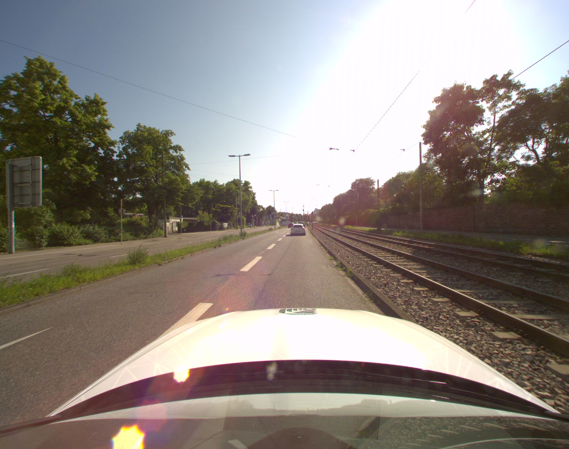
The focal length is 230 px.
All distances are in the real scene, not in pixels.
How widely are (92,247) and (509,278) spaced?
2425 centimetres

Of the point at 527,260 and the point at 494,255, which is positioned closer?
the point at 527,260

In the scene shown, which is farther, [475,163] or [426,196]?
[426,196]

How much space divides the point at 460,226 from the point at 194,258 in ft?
75.6

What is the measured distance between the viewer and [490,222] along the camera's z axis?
56.5 feet

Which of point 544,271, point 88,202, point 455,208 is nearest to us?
point 544,271

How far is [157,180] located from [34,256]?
21.3 meters

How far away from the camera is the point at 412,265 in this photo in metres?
7.25

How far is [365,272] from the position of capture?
6.41 m

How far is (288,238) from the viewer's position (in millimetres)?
22633

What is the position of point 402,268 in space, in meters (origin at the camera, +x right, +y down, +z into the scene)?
(3.43, 1.25, 6.45)

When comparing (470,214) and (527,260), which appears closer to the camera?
(527,260)

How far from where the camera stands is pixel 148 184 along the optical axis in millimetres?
28780

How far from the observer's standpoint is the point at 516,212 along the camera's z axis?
15.1 m

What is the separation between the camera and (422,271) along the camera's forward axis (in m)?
6.31

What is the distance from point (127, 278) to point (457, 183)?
83.1 ft

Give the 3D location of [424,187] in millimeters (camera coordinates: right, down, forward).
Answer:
(17019, -4375, 26765)

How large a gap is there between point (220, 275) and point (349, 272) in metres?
3.74

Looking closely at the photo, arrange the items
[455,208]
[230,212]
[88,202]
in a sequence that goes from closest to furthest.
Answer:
[455,208] < [88,202] < [230,212]

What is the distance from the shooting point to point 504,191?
17868 mm

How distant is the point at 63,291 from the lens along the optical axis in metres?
5.22

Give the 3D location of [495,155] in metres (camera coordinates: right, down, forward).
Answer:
(17.55, -5.65, 18.06)

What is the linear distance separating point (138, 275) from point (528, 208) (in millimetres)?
21728
